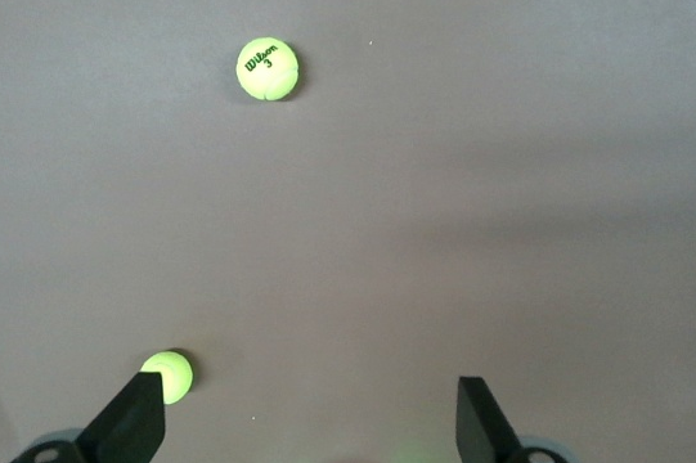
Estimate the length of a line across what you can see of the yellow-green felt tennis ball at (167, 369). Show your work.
Real size ≈ 6.4 cm
Endpoints: (156, 354), (185, 394)
Size in pixels = sqrt((185 - 156)^2 + (394 - 354)^2) = 49 px
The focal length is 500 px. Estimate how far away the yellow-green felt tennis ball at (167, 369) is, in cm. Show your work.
Distance from the camera = focal length * real size / size in pixels = 500 * 6.4 / 49 = 65.3 cm
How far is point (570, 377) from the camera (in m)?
0.680
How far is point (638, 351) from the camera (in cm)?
67.0
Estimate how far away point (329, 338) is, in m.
0.674
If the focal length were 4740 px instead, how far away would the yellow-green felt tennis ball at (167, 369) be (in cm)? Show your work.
Distance from the camera = focal length * real size / size in pixels = 4740 * 6.4 / 49 = 619.1 cm
